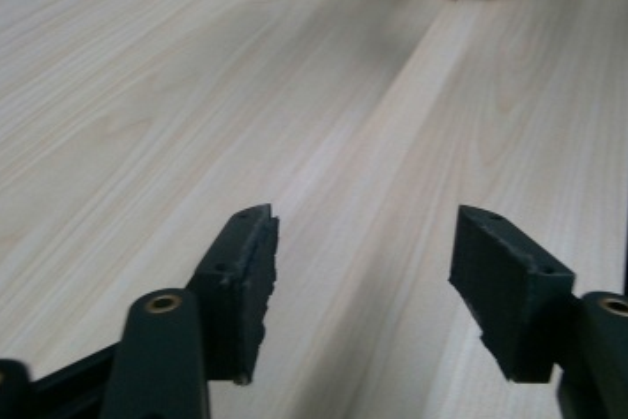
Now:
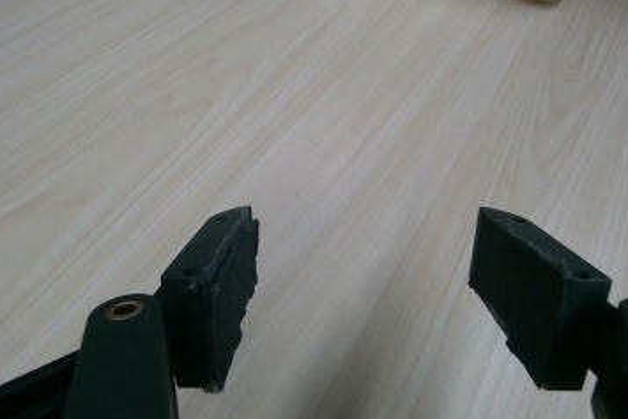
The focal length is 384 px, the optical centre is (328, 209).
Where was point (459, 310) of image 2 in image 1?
[406, 317]
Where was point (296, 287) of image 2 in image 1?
hidden
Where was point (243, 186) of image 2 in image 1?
[185, 207]
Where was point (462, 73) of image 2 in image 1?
[408, 72]
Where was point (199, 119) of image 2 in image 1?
[139, 139]
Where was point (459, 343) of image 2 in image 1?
[407, 352]
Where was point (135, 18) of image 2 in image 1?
[71, 37]
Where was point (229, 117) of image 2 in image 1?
[170, 135]
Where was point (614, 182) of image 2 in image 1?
[559, 173]
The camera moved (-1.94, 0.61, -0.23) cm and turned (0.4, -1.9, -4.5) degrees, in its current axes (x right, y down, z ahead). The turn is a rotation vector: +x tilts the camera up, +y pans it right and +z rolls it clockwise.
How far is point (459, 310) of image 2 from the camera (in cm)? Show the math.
Match in image 1: (406, 317)
Lens distortion: small
With the camera's turn undone = (406, 317) rotated by (-0.4, 1.9, 4.5) degrees = (411, 327)
Parallax in x = 411 − 459 = -48 px
Pixels from centre = 411 − 328 = 83 px
Depth = (focal length × move right − pixels from centre × move ahead) ÷ parallax = (384 × (-1.94) − 83 × (-0.23)) ÷ (-48) = (-744.96 − (-19.09)) ÷ (-48) = -725.87 ÷ (-48) = 15.1 cm
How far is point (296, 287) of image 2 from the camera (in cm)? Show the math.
Match in image 1: hidden, so can't triangulate
Depth ≈ 15.4 cm
